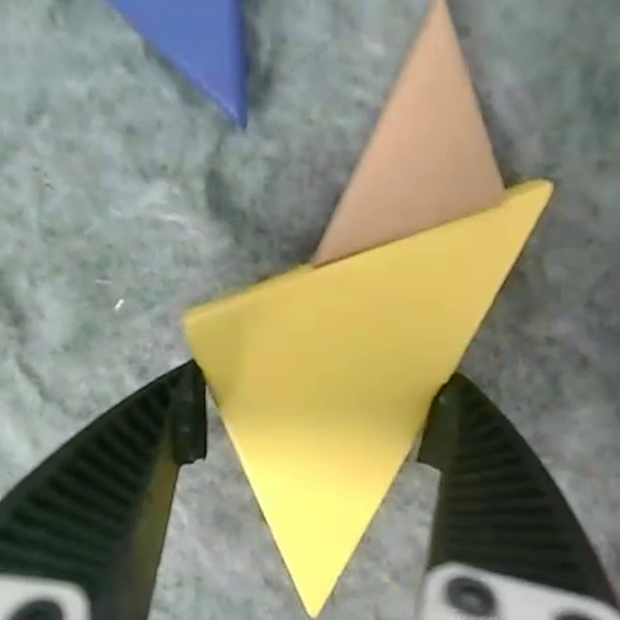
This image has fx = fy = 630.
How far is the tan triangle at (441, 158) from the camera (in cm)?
10.6
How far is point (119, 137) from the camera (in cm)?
11.8
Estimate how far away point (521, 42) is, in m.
0.109
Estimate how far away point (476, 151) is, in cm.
10.9
